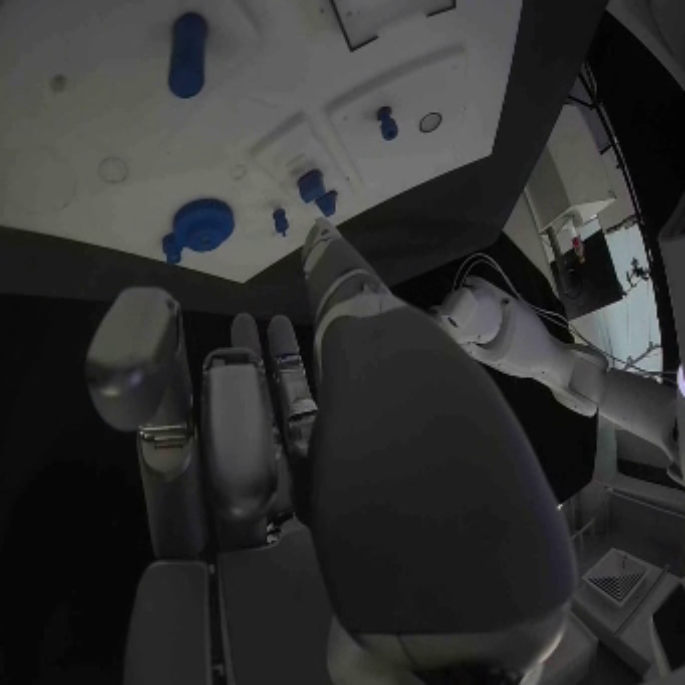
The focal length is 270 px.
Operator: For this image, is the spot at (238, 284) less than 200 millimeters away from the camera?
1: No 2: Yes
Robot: 1
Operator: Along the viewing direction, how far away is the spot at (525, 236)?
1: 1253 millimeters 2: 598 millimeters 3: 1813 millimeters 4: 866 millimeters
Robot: 1
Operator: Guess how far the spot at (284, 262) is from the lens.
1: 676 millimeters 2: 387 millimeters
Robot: 2
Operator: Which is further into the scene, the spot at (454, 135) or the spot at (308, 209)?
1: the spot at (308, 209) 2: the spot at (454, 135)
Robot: 1
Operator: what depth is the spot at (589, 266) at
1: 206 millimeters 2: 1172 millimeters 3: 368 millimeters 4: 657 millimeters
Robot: 2
